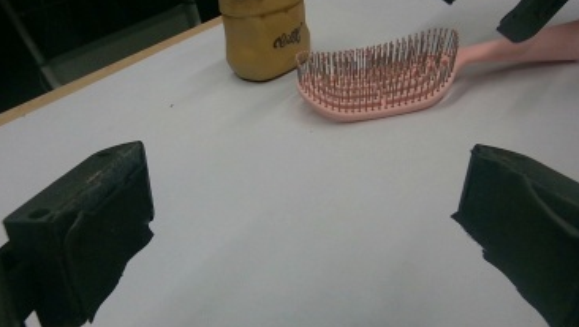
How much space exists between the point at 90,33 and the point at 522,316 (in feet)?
6.09

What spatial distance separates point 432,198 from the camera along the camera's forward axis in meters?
0.19

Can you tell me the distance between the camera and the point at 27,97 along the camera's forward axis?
4.629ft

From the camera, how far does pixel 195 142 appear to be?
264mm

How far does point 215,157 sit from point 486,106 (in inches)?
7.74

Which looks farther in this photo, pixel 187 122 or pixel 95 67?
pixel 95 67

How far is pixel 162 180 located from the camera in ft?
0.77

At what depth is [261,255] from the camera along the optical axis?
17.5 cm

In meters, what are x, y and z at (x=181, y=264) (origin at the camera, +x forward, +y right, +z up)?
(0.177, -0.057, -0.053)

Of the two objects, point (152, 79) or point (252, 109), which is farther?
point (152, 79)

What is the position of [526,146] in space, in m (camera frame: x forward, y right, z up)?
(0.211, 0.143, 0.010)

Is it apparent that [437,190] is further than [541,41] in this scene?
No

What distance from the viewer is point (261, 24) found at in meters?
0.29

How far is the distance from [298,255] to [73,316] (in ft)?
0.39

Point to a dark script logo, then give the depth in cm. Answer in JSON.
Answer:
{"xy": [285, 38], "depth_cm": 31.1}

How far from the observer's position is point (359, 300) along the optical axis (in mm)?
149

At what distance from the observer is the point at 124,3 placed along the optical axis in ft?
5.34

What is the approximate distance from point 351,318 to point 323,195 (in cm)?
7.5
